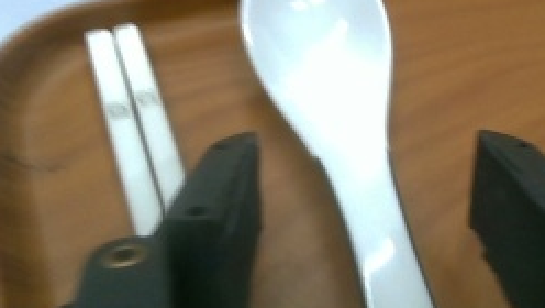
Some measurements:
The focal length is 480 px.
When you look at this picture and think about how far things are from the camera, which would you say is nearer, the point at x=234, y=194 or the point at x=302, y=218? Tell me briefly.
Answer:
The point at x=234, y=194 is in front.
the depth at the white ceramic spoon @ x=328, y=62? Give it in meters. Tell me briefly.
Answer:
It's roughly 0.134 m from the lens.
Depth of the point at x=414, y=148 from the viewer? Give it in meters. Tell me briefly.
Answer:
It's roughly 0.131 m from the lens.
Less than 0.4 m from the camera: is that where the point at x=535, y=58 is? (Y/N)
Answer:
Y.
